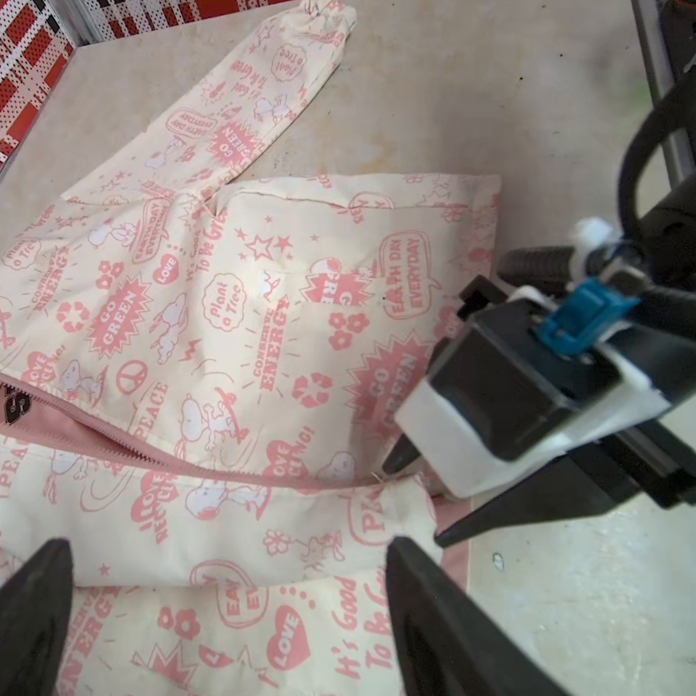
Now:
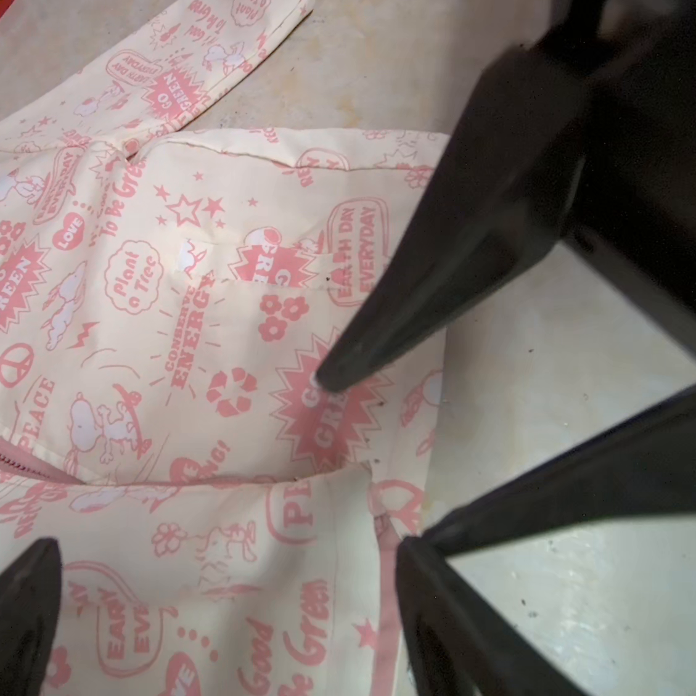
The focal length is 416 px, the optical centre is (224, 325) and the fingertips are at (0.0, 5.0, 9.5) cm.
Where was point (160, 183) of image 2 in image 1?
[239, 226]
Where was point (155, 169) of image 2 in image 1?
[234, 216]
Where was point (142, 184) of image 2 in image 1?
[226, 228]
